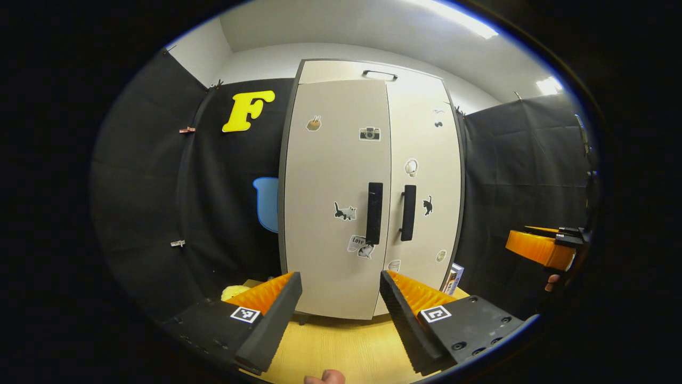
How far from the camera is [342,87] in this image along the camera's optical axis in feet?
1.224

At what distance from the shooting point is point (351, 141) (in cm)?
37.3

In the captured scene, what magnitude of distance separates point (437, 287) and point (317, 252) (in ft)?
1.364

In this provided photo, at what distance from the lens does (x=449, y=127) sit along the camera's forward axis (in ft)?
1.284

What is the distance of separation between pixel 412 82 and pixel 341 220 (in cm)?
51.3

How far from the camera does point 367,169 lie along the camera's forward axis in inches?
14.50

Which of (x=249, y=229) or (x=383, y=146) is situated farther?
(x=249, y=229)

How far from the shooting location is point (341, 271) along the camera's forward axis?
1.249 feet

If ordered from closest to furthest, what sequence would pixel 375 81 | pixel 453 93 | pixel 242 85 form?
pixel 375 81, pixel 242 85, pixel 453 93

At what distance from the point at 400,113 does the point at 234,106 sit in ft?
3.222

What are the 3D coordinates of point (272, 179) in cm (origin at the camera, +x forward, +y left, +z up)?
(82.5, 34.9, 8.0)

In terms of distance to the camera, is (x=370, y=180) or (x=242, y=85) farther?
(x=242, y=85)

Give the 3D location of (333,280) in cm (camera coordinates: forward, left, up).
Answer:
(38.4, 1.7, -25.4)

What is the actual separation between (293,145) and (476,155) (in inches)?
43.98

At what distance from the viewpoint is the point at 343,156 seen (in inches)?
14.79

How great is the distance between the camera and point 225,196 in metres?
0.765

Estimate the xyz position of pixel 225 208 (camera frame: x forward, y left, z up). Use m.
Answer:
(0.760, 0.618, -0.095)

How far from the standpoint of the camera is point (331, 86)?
0.379m

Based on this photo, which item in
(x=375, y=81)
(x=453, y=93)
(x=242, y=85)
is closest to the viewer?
(x=375, y=81)

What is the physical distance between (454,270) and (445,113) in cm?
61.6

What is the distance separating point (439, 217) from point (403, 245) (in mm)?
130

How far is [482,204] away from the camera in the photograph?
2.556 ft

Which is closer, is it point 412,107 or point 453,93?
point 412,107
